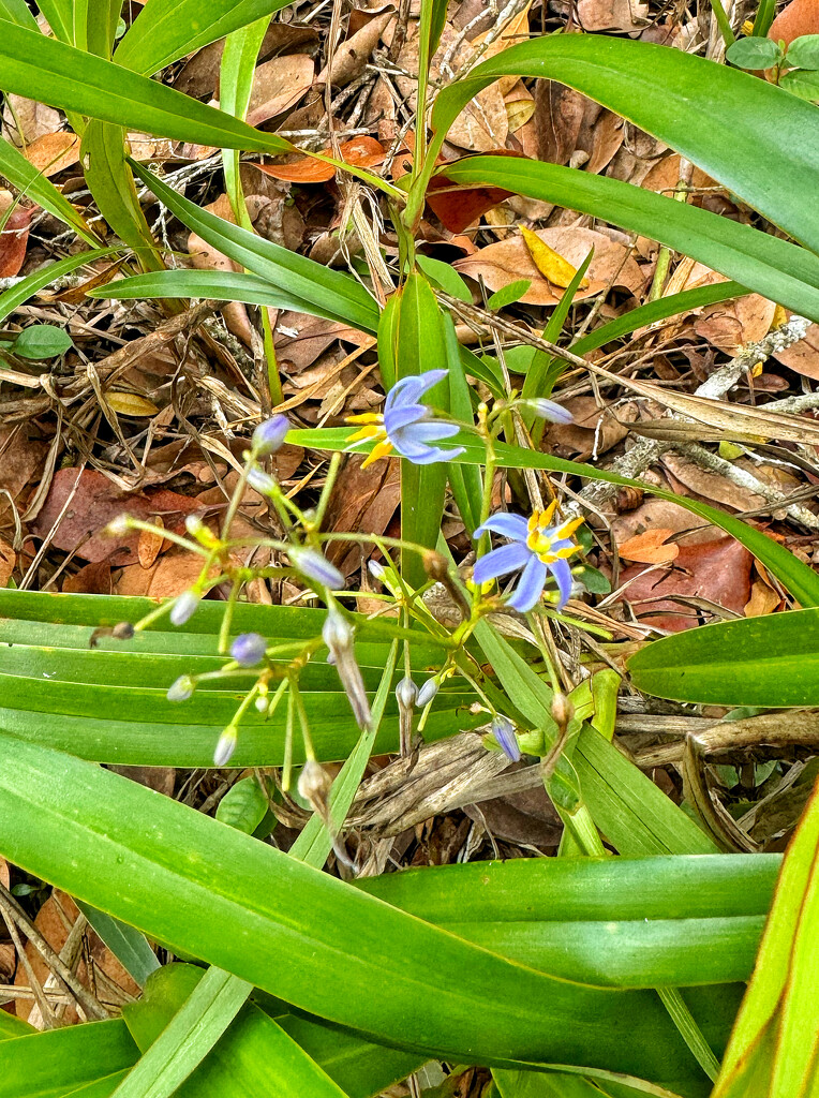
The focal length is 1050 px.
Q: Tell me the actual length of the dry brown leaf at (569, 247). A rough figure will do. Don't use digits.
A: seventy-five millimetres
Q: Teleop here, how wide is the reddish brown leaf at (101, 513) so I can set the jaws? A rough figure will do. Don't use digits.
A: thirty-three millimetres
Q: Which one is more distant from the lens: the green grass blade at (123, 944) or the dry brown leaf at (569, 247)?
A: the dry brown leaf
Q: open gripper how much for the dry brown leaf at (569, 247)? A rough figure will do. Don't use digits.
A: thirty millimetres
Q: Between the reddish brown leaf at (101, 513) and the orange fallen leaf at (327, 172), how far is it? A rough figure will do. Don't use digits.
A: one hundred sixty-two millimetres
